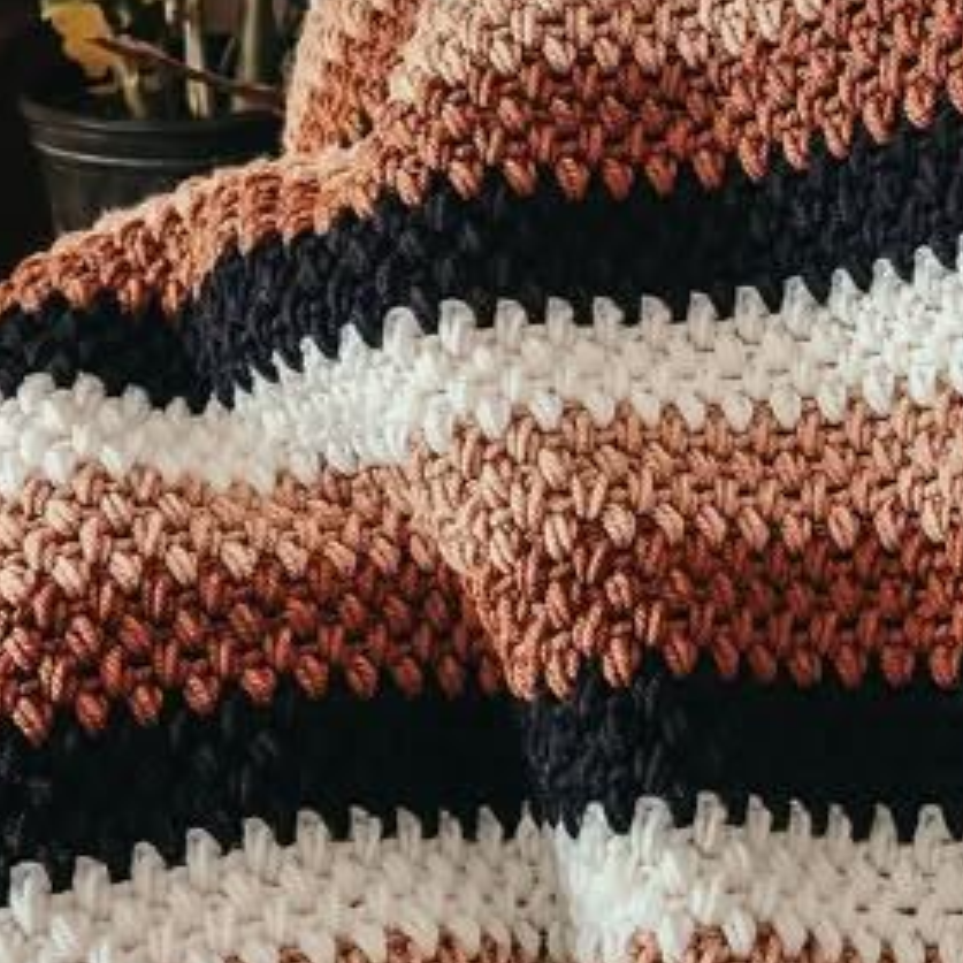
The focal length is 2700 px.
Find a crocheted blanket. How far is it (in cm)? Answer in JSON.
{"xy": [857, 540], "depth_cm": 93.5}
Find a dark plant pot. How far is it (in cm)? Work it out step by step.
Pixel: (136, 153)
Edges: (36, 167), (277, 132)
Apparent size = √((277 − 36)² + (167 − 132)²) = 244 px
Physical size ≈ 13.0 cm
Distance = focal length × physical size ÷ apparent size = 2700 × 13.0 ÷ 244 = 143.9 cm
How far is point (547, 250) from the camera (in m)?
0.932
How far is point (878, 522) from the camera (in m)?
0.936
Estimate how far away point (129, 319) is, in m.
0.957
